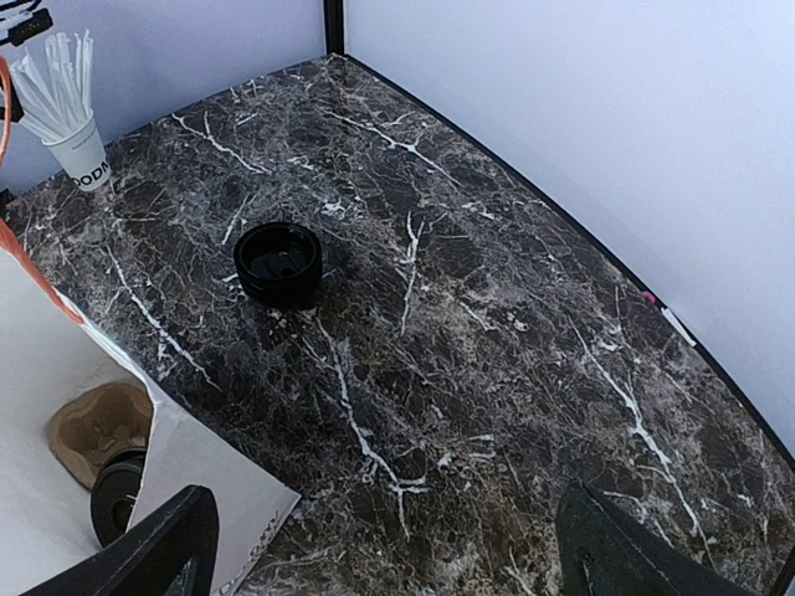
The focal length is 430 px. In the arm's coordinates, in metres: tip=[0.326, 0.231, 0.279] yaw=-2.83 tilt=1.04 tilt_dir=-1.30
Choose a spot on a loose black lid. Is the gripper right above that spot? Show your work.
Loose black lid: at (278, 261)
Going straight down, the gripper lands at: (370, 540)
Offset right in the image ≈ -0.099 m
Offset up in the image ≈ 0.264 m
Image right, in the arm's axes = (cos(yaw), sin(yaw)) = (cos(-2.83), sin(-2.83)) = (-0.952, -0.307)
Image up, in the arm's axes = (-sin(yaw), cos(yaw)) = (0.307, -0.952)
Move = offset right × image right + offset up × image up = -0.099 × (-0.952, -0.307) + 0.264 × (0.307, -0.952) = (0.175, -0.221) m
New position = tip + move = (0.326, 0.231) + (0.175, -0.221) = (0.501, 0.010) m
Length of the move = √(0.175² + (-0.221)²) = 0.282 m
Lined up (within 0.02 m)? 0.282 ≥ 0.02, so no
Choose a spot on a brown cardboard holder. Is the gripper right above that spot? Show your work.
Brown cardboard holder: at (99, 428)
Going straight down, the gripper lands at: (370, 540)
Offset right in the image ≈ -0.248 m
Offset up in the image ≈ 0.068 m
Image right, in the arm's axes = (cos(yaw), sin(yaw)) = (cos(-2.83), sin(-2.83)) = (-0.952, -0.307)
Image up, in the arm's axes = (-sin(yaw), cos(yaw)) = (0.307, -0.952)
Move = offset right × image right + offset up × image up = -0.248 × (-0.952, -0.307) + 0.068 × (0.307, -0.952) = (0.257, 0.011) m
New position = tip + move = (0.326, 0.231) + (0.257, 0.011) = (0.583, 0.242) m
Length of the move = √(0.257² + 0.011²) = 0.257 m
Lined up (within 0.02 m)? 0.257 ≥ 0.02, so no
